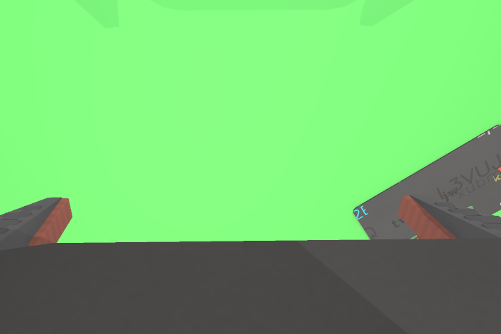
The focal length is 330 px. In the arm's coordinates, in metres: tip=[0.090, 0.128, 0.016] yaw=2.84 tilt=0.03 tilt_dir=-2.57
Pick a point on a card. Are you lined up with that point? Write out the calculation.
Card: pixel (446, 181)
Where the gripper would land: (219, 125)
Gap right in the image ≈ 0.126 m
Gap up in the image ≈ -0.033 m
Image right, in the arm's axes = (cos(yaw), sin(yaw)) = (cos(2.84), sin(2.84)) = (-0.955, 0.297)
Image up, in the arm's axes = (-sin(yaw), cos(yaw)) = (-0.297, -0.955)
Move = gap right × image right + gap up × image up = 0.126 × (-0.955, 0.297) + (-0.033) × (-0.297, -0.955) = (-0.111, 0.069) m
New position = tip + move = (0.090, 0.128) + (-0.111, 0.069) = (-0.021, 0.197) m
Distance to move = √((-0.111)² + 0.069²) = 0.131 m
Lined up (within 0.02 m)? 0.131 ≥ 0.02, so no
